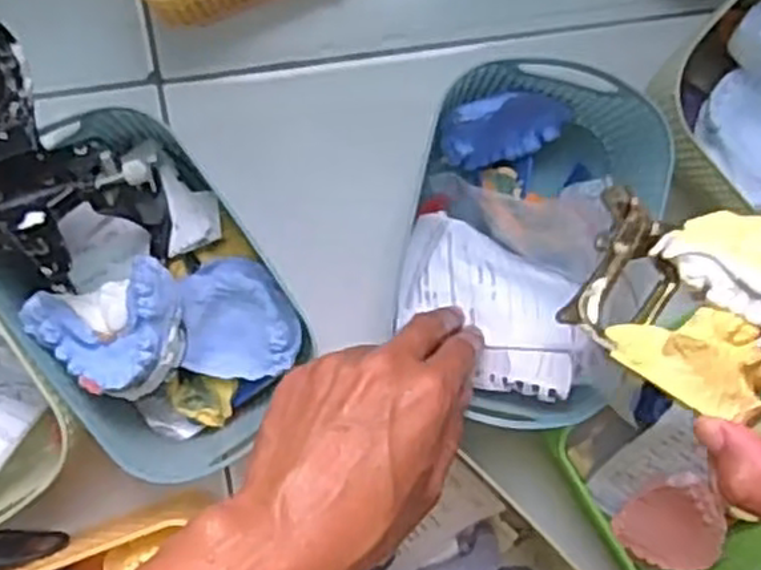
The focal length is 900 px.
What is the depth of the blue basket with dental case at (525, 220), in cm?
46.2
